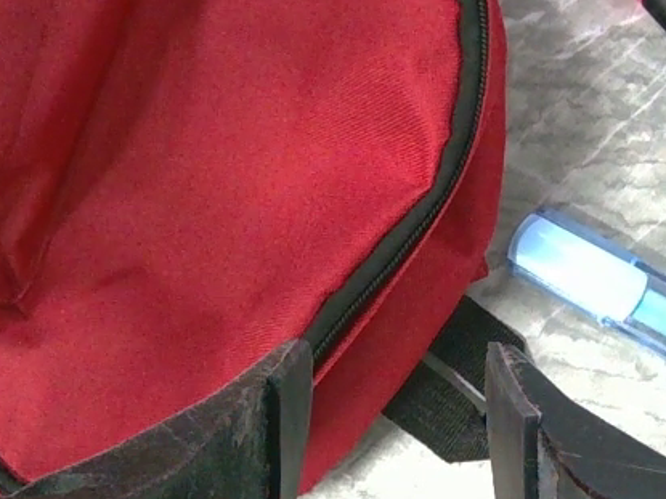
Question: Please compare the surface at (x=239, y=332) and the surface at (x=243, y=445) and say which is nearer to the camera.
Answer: Of the surface at (x=239, y=332) and the surface at (x=243, y=445), the one in front from the camera's view is the surface at (x=243, y=445).

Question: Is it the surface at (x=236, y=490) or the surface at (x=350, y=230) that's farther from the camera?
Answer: Measured from the camera, the farther of the surface at (x=236, y=490) and the surface at (x=350, y=230) is the surface at (x=350, y=230).

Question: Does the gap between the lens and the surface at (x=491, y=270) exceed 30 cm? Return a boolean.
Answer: False

